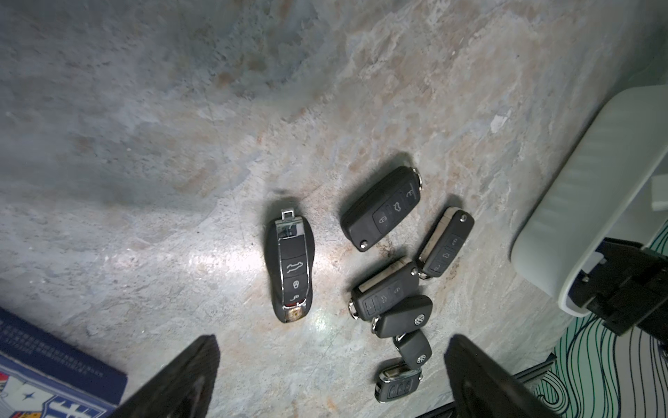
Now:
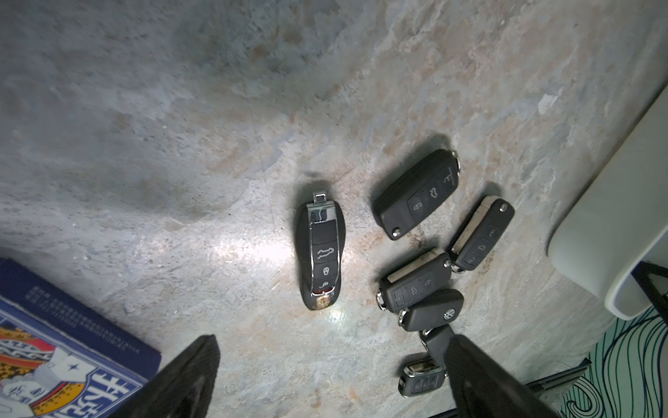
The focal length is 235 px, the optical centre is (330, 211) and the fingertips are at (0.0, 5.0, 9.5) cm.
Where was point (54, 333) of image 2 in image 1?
[8, 362]
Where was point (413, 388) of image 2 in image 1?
[389, 393]
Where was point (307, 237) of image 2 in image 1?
[276, 252]
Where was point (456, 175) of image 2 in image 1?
[418, 189]
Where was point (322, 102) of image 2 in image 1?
[288, 124]
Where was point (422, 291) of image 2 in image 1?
[391, 299]
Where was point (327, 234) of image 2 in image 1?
[296, 249]
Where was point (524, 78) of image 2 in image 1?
[476, 102]
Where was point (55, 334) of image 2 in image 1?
[9, 363]
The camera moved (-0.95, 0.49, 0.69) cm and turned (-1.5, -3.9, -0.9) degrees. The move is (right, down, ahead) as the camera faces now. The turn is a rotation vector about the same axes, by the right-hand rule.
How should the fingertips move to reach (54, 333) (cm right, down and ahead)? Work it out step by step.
Same point in image 1: (8, 362)
Lens distortion: small
Without the rotation = (8, 362) rotated by (1.5, 3.9, 0.9) degrees = (52, 337)
Parallax in y = 337 - 333 = 4 px, too small to triangulate
Estimated depth ≈ 10.5 cm
Right of the camera ≈ -12.4 cm
Down from the camera ≈ 5.1 cm
Offset = (right, down, depth) - fingertips = (-12.4, 5.1, 10.5) - (0.0, 5.0, 9.5) = (-12.4, 0.1, 1.0) cm
Would closing now pinch that exact spot? no
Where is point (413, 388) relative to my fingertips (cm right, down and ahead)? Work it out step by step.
Same point in image 1: (389, 393)
Lens distortion: small
Without the rotation = (389, 393) rotated by (1.5, 3.9, 0.9) degrees = (402, 388)
Parallax in x = 402 - 413 = -11 px
Pixels from centre = 402 - 330 = 72 px
Depth = (focal length · move right - pixels from centre · move ahead) / parallax = (235 · (-0.95) - 72 · 0.69) / (-11) = (-223.25 - 49.68) / (-11) = -272.93 / (-11) = 24.8 cm
Right of the camera ≈ 8.9 cm
Down from the camera ≈ 17.5 cm
Offset = (right, down, depth) - fingertips = (8.9, 17.5, 24.8) - (0.0, 5.0, 9.5) = (8.9, 12.5, 15.3) cm
Would closing now pinch that exact spot? no
